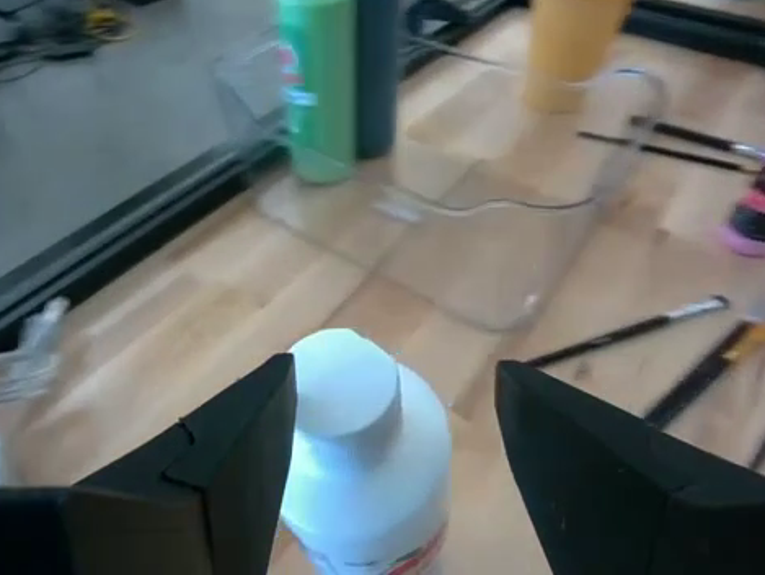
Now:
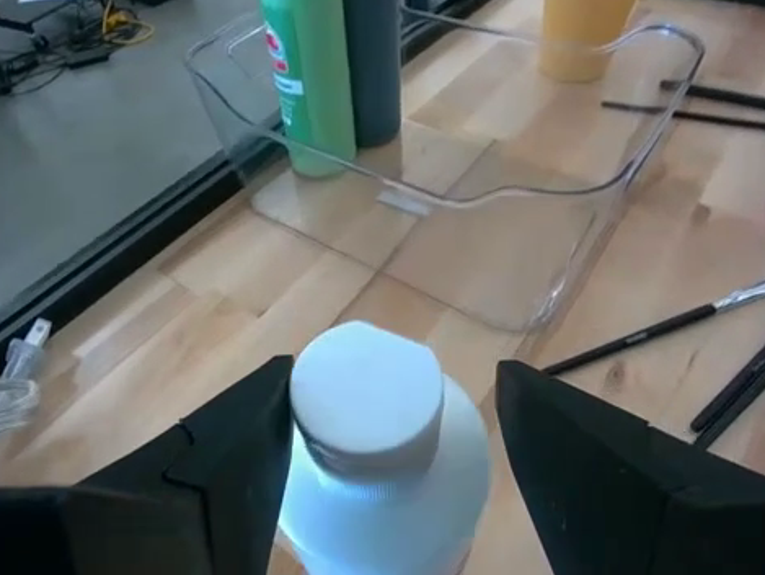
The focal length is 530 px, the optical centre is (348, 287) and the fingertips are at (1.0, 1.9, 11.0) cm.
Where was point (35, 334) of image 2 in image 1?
[52, 311]
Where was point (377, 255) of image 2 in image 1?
[371, 257]
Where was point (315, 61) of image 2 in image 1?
[324, 76]
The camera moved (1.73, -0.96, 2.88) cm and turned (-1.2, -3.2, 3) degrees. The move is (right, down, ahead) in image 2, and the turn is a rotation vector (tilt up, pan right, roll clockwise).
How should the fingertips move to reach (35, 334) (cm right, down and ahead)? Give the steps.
Match in image 1: (52, 311)
Lens distortion: small
With the camera's turn undone = (52, 311) rotated by (1.2, 3.2, -3) degrees = (91, 314)
Disparity in x = 91 - 35 = 56 px
Pixels from centre = 91 - 348 = -257 px
Depth = (focal length × move right - pixels from centre × move ahead) / disparity = (530 × 1.73 - (-257) × 2.88) / 56 = (916.9 - (-740.16)) / 56 = 1657.06 / 56 = 29.6 cm
Right of the camera ≈ -17.7 cm
Down from the camera ≈ 2.6 cm
Offset = (right, down, depth) - fingertips = (-17.7, 2.6, 29.6) - (1.0, 1.9, 11.0) = (-18.7, 0.7, 18.6) cm
Between the fingers? no
